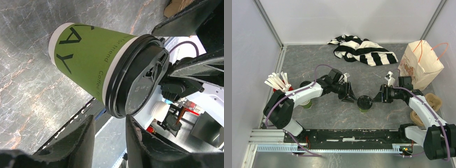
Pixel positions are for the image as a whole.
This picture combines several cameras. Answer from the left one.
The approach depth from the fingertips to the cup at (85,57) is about 4.5 centimetres.
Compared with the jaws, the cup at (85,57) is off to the left.
